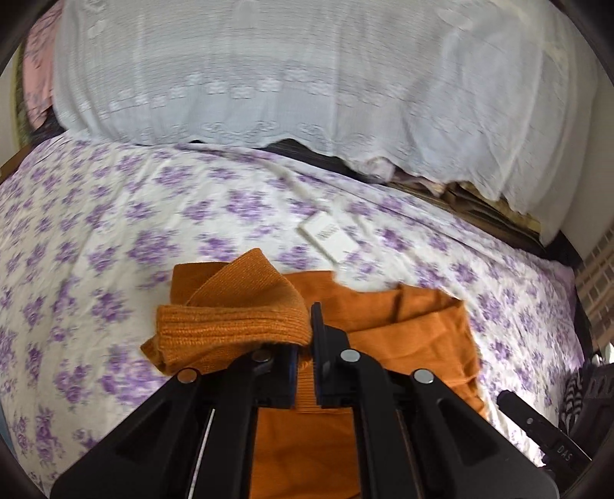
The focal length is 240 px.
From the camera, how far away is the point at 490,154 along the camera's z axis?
390 mm

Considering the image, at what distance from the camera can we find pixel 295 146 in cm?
50.5

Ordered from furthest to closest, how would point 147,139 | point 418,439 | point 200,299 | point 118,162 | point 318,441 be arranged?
point 147,139 > point 118,162 > point 318,441 > point 200,299 > point 418,439

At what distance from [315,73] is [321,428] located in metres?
0.574

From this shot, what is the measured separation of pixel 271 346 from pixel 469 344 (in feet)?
1.016

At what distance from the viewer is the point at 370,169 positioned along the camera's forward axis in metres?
0.511

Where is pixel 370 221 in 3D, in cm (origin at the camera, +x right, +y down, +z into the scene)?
(11.1, -5.0, 38.1)

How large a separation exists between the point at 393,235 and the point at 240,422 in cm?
37.2

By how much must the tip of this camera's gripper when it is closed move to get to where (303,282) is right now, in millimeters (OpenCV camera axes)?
(0, 2, 150)

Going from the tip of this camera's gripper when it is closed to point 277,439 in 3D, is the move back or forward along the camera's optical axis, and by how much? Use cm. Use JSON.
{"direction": "forward", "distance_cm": 2.2}

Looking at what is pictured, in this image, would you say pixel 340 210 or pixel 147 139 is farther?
pixel 147 139

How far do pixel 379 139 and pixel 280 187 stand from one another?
10.01 inches

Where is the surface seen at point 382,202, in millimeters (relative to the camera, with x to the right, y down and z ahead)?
(143, -91, 410)

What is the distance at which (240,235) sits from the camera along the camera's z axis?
0.317 m

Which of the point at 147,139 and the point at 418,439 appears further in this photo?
the point at 147,139

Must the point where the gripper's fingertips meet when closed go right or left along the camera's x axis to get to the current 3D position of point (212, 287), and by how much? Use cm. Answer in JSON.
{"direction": "left", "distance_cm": 4.8}

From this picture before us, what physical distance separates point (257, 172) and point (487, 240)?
53.3cm

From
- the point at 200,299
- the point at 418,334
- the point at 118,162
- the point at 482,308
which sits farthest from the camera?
the point at 118,162

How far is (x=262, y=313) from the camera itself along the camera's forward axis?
8.3cm

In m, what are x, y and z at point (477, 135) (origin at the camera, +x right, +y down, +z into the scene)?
(0.395, -0.264, 0.379)

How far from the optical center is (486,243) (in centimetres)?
40.7

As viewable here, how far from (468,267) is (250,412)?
442mm

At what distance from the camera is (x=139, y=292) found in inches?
8.28

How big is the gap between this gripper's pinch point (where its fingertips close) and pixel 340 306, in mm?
152

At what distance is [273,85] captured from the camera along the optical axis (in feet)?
1.345

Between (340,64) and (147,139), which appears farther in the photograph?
(147,139)

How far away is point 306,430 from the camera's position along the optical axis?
0.163 m
